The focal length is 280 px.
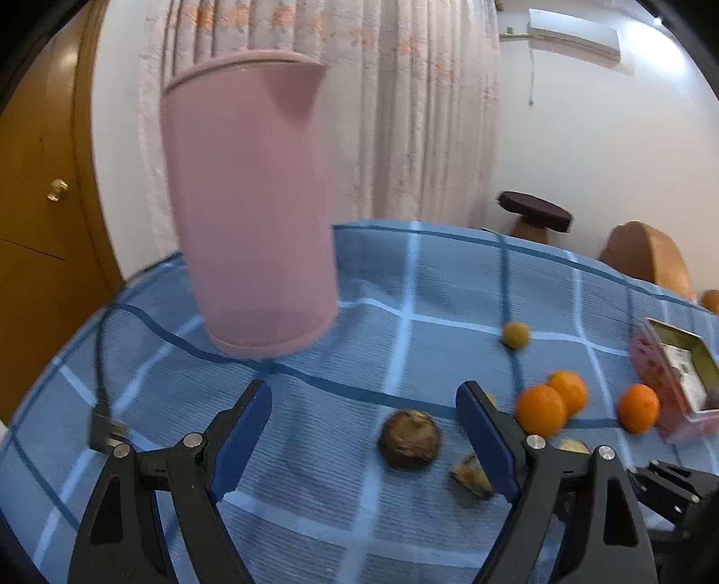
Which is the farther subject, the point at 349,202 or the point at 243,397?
the point at 349,202

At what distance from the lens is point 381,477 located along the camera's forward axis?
138mm

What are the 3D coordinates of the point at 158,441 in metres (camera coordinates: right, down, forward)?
(-0.143, 0.093, 0.139)

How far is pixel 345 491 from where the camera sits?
0.426 ft

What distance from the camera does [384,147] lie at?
3.623 ft

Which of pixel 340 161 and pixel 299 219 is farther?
pixel 340 161

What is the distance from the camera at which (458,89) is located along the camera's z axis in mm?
1284

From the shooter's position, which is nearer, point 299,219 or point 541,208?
point 299,219

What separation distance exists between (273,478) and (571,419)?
0.221 meters

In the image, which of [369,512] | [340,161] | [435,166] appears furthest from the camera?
[435,166]

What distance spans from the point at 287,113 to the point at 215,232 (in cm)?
8.8

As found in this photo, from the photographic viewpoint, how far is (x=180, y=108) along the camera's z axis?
10.5cm

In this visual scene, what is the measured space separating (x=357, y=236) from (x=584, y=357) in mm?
281

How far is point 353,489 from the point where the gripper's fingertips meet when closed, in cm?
6.6

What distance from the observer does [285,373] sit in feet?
0.661

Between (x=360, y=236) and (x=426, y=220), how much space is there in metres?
1.467

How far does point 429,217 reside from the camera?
5.389 feet

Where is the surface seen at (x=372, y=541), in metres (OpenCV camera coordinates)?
(0.005, 0.120, 0.106)

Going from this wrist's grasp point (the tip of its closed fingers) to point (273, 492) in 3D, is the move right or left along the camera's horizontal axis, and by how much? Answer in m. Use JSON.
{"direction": "left", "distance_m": 0.050}

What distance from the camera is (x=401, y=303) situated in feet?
0.923

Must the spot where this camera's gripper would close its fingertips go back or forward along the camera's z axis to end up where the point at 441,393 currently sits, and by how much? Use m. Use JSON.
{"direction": "forward", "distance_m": 0.059}

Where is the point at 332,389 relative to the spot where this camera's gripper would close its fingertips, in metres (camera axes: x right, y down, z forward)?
(-0.021, 0.023, 0.061)

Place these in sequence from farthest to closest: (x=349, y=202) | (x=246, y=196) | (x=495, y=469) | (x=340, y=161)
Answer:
(x=349, y=202) → (x=340, y=161) → (x=246, y=196) → (x=495, y=469)

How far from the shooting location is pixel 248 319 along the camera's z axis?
7.72 inches

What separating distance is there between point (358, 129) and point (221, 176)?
100.6 centimetres

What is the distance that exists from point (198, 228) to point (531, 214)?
2028 millimetres

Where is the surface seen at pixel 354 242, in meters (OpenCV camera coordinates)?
(-0.008, -0.074, 0.301)
